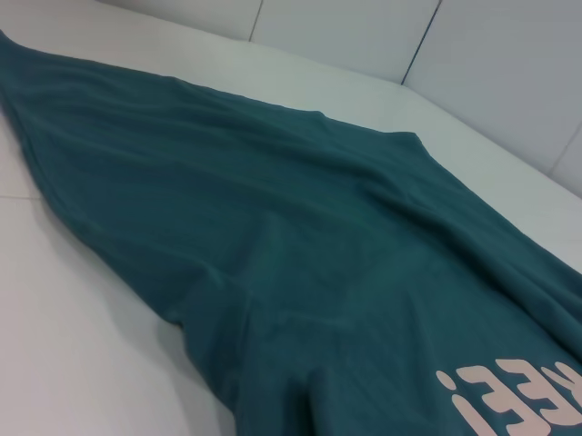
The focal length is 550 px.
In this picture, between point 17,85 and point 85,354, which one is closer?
point 85,354

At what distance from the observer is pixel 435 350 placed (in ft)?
1.091

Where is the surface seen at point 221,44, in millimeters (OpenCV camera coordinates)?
(-98, -274, 858)

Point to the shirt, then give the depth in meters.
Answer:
(274, 228), 0.392 meters

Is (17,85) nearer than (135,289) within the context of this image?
No

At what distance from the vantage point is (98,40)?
2.102ft

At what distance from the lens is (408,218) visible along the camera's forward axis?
494 millimetres

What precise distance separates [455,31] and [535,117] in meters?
0.248

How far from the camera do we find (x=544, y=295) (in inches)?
16.64

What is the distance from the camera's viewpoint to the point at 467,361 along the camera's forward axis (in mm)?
335

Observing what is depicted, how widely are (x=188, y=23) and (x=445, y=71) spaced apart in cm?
50.3

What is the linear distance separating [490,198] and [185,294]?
1.614 ft

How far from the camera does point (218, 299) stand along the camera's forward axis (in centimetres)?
27.3

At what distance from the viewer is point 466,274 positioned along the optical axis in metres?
0.443

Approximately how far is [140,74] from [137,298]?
0.363 meters

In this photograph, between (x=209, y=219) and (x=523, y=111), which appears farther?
(x=523, y=111)

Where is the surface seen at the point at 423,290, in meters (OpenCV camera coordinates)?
(0.098, 0.048, 0.393)

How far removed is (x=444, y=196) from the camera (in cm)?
59.7
